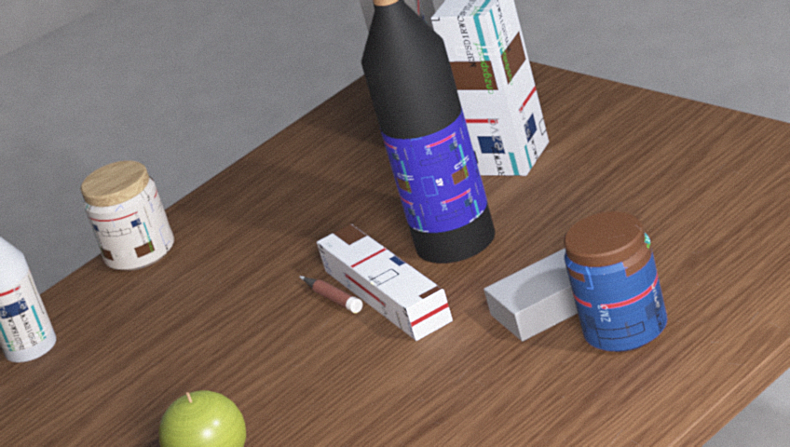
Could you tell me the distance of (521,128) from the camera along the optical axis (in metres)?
2.465

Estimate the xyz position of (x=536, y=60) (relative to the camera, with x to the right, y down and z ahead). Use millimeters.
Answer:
(256, -297, 4059)

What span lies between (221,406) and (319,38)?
2.306m

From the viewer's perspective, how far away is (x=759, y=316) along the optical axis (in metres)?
2.145

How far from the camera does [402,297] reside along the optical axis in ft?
7.405

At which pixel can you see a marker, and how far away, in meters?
(334,294), 2.345 meters

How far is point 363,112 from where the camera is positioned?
2708mm

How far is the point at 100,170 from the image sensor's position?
2524 millimetres

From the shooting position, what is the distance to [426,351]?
2.236m

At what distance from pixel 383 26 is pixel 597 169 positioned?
1.115 feet

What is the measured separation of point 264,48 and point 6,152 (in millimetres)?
539

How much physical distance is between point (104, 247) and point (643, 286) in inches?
27.06

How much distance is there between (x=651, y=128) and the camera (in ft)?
8.206

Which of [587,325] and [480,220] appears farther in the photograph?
[480,220]

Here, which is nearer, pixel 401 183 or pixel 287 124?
pixel 401 183

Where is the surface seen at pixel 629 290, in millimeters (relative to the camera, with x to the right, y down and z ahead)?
(221, 63, 2110)

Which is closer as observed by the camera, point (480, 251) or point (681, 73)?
point (480, 251)

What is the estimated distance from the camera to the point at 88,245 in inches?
153.18
